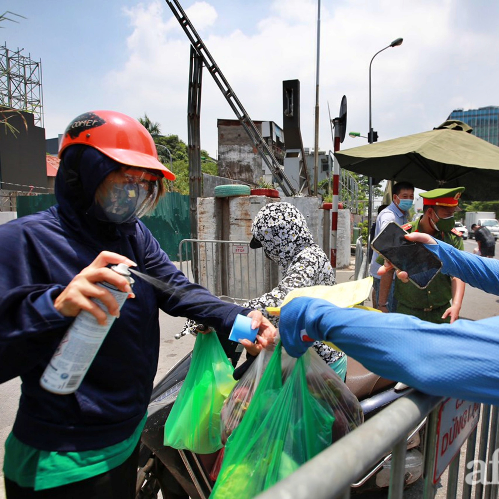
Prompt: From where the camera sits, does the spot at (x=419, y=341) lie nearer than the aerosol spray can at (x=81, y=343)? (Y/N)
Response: Y

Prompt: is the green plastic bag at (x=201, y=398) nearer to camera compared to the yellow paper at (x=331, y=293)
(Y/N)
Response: N

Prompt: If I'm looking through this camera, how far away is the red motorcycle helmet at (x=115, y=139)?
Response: around 96.0cm

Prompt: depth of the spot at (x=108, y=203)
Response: around 97.3cm

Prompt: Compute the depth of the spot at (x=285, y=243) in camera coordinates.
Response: around 167.3cm

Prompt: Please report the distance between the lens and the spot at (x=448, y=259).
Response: around 127.1cm

